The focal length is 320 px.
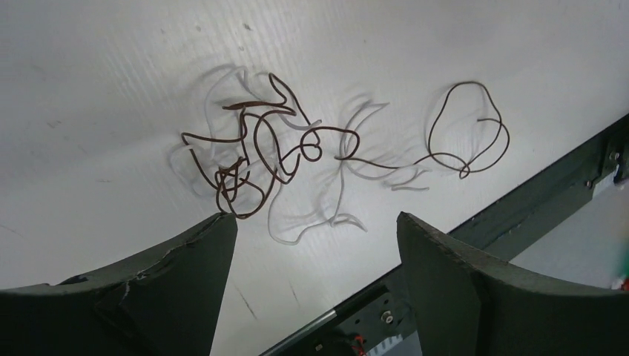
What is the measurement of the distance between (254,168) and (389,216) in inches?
6.08

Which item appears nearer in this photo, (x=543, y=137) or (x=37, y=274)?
(x=37, y=274)

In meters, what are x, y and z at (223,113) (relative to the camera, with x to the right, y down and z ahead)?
(-0.064, -0.048, 0.218)

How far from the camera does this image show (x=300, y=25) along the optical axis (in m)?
0.218

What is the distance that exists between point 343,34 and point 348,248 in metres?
0.194

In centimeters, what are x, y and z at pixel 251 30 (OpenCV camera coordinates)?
(-4.3, -9.9, 20.6)

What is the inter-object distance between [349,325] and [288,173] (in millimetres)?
201

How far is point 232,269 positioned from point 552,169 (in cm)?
43.6

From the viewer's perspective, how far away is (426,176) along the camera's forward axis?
1.077ft

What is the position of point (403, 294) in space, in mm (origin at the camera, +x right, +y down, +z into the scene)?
(103, 136, 390)

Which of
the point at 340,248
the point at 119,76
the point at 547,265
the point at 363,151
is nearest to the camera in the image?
the point at 119,76

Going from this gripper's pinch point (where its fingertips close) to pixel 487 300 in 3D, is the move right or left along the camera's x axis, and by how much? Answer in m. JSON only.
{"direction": "right", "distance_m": 0.038}

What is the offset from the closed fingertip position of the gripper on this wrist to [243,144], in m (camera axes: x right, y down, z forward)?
(-0.052, -0.046, 0.081)

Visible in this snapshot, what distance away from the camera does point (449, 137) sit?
1.058 feet

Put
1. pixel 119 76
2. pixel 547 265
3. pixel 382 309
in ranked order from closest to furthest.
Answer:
1. pixel 119 76
2. pixel 382 309
3. pixel 547 265

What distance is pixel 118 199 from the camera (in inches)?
8.25

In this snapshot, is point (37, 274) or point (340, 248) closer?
point (37, 274)

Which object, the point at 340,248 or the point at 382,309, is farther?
the point at 382,309

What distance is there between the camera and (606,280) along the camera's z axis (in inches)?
28.28

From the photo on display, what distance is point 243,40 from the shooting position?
0.678 ft

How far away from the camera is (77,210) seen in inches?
7.94

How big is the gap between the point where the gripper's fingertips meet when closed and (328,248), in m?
0.165

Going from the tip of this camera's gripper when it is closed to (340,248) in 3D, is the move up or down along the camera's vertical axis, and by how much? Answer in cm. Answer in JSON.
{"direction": "down", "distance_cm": 4.5}

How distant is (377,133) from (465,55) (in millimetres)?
112

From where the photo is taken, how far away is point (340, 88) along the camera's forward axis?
24.9cm

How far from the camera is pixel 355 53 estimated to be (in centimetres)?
24.4

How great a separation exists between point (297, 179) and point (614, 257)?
31.36 inches
